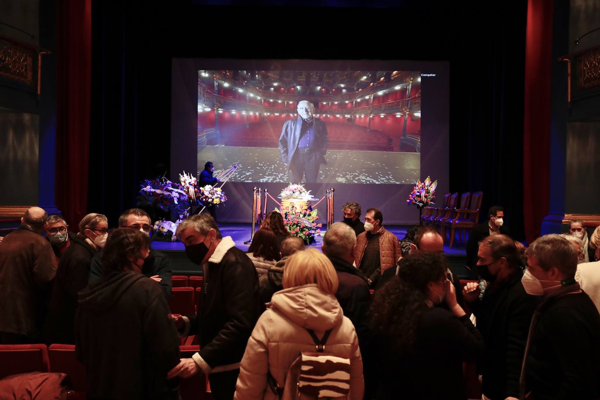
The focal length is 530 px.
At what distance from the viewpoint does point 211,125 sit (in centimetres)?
1292

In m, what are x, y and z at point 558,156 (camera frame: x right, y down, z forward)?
(3.53, -0.60, 7.28)

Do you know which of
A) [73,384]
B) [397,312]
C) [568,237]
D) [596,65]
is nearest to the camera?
[397,312]

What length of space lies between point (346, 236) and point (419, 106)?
1061 cm

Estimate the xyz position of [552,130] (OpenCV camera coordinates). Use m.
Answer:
(3.48, -0.95, 7.36)

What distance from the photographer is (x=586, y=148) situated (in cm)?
710

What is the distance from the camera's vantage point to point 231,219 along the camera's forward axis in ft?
43.1

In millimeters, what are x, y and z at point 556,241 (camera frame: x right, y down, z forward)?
(1008, 162, 2094)

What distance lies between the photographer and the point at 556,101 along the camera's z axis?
730cm

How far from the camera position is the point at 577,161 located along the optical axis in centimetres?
716

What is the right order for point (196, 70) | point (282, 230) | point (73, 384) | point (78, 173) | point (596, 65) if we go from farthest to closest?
point (196, 70) > point (78, 173) > point (596, 65) > point (282, 230) > point (73, 384)

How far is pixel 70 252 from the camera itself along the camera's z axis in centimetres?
302

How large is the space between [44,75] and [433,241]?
6286 millimetres

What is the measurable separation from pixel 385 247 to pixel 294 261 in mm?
2637

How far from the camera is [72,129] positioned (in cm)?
841

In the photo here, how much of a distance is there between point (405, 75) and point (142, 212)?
10490 mm

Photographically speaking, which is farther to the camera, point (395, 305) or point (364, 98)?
point (364, 98)

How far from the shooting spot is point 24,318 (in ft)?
11.1

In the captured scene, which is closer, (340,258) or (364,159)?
(340,258)

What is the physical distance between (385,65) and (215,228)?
11.0m

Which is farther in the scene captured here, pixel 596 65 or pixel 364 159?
pixel 364 159

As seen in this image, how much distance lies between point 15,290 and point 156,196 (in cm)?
583

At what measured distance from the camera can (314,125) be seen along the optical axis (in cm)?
1301
